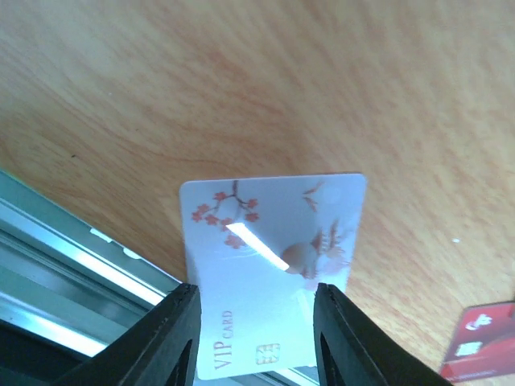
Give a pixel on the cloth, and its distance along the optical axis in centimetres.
I don't see any cloth in this image.

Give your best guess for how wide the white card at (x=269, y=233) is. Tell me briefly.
5.3 cm, roughly.

